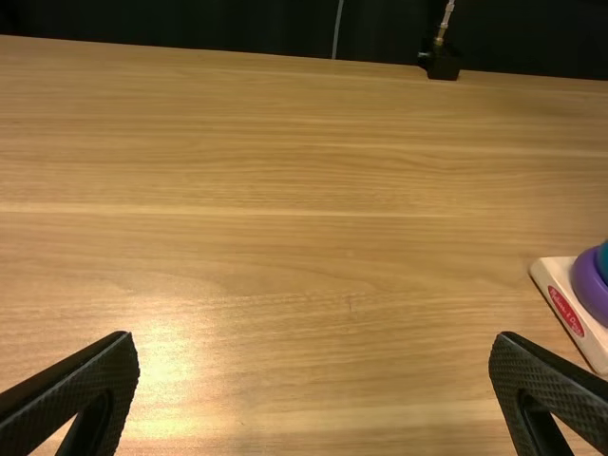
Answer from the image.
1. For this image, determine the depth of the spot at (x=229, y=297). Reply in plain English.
24.6 cm.
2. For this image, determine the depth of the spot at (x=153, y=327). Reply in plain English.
It's 22.5 cm away.
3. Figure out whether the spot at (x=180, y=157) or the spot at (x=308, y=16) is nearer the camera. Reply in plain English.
Should be the spot at (x=180, y=157).
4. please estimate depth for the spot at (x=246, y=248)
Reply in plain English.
It's roughly 27.8 cm from the lens.
